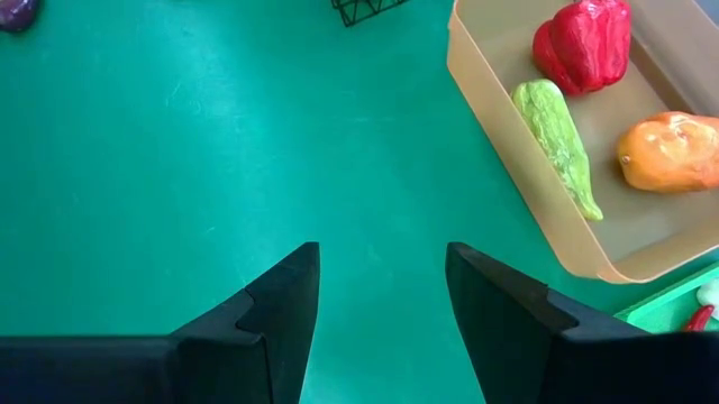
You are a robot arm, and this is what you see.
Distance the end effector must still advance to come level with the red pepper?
About 22.6 cm, forward only.
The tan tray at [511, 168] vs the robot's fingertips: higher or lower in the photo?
The tan tray at [511, 168] is higher in the photo.
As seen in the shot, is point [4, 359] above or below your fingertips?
In the shot, point [4, 359] is below the fingertips.
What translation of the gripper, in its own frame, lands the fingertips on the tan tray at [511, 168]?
Shift 12.0 cm right, 2.9 cm down and 20.4 cm forward.
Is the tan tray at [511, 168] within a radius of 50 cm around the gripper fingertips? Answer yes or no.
Yes.
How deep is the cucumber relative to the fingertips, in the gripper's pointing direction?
Close to 18.3 cm.
